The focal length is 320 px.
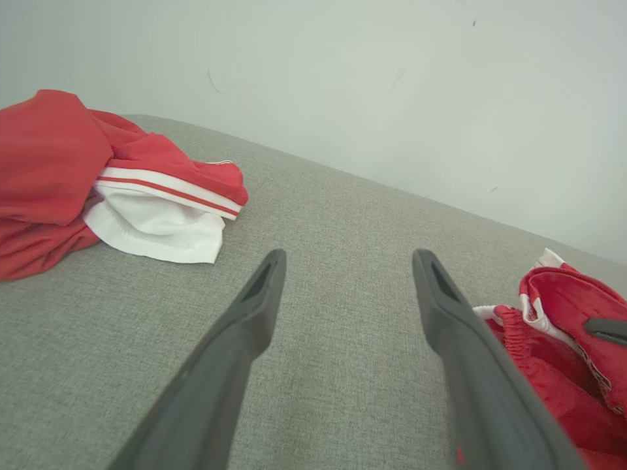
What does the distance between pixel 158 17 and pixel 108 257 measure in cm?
47.9

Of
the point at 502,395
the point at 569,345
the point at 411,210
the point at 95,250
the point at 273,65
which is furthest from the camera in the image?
the point at 273,65

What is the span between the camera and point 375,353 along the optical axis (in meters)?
0.213

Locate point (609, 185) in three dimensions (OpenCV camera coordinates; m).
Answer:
(0.571, -0.095, 0.547)

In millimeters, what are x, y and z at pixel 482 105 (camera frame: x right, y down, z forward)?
(288, -221, 509)

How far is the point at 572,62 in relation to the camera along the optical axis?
0.452 metres

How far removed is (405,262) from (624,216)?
61.9 cm

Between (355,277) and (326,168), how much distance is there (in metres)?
0.219

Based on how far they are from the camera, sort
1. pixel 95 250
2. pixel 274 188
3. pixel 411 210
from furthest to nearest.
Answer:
pixel 411 210 > pixel 274 188 > pixel 95 250

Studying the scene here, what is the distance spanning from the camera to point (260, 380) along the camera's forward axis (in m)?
0.187

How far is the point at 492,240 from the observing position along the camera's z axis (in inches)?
14.96

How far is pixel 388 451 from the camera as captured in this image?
0.568 feet

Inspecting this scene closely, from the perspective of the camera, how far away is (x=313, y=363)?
0.200 m

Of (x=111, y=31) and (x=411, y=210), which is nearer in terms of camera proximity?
(x=411, y=210)

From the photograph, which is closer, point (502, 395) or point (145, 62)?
point (502, 395)

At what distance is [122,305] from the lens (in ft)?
0.669

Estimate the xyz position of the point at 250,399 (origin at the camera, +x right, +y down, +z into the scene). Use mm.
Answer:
(-34, 90, 179)

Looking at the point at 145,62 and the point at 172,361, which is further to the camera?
the point at 145,62

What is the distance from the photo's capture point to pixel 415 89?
51.3cm

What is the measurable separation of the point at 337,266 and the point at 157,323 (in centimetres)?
13.4

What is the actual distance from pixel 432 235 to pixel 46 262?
329 millimetres

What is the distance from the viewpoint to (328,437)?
0.173m

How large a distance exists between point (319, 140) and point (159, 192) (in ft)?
1.316
